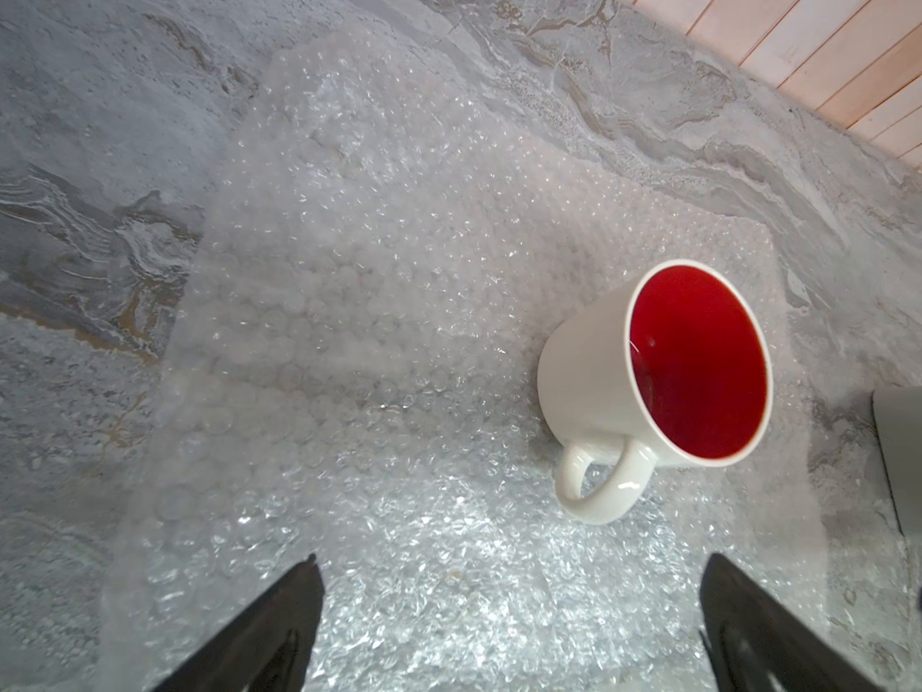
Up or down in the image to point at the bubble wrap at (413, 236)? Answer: up
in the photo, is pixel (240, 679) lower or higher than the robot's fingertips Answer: lower
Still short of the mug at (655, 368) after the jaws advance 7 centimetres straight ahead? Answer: yes
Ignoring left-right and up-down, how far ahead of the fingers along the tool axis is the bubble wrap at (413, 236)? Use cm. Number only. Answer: 15.4
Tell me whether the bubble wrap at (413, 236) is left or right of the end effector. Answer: left
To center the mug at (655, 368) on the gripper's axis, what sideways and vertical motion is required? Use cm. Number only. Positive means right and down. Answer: (8.9, 2.8)
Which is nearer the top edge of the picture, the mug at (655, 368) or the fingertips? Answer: the mug at (655, 368)
